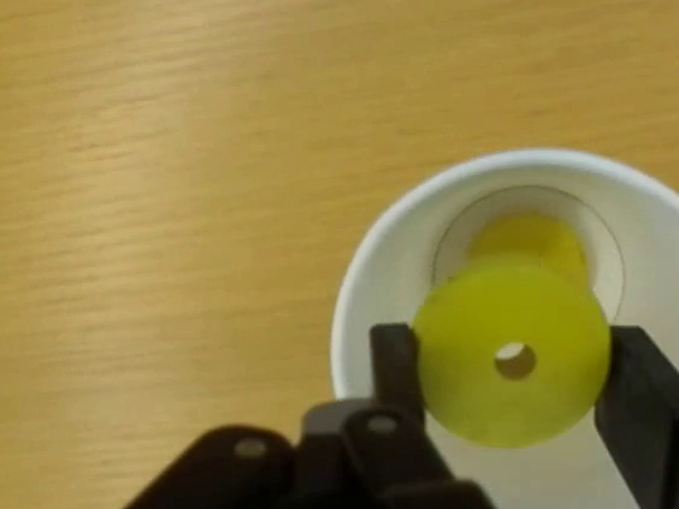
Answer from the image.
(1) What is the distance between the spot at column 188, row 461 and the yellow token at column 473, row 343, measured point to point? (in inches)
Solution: 2.6 inches
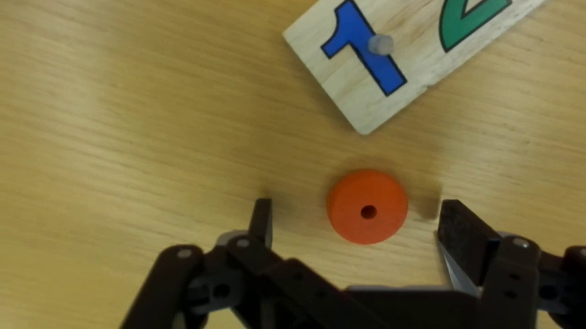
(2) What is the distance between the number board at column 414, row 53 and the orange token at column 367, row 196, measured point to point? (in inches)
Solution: 2.5 inches
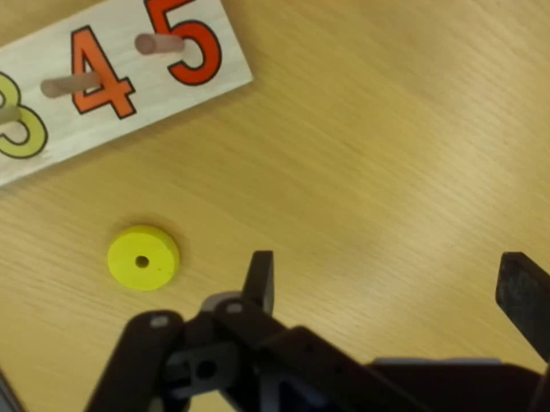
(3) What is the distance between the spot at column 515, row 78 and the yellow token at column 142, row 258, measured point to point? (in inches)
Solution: 8.6 inches
